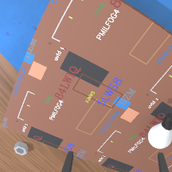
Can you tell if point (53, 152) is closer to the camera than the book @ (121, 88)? No
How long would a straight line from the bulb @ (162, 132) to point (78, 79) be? Roughly 91 mm
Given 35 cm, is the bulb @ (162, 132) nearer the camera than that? Yes
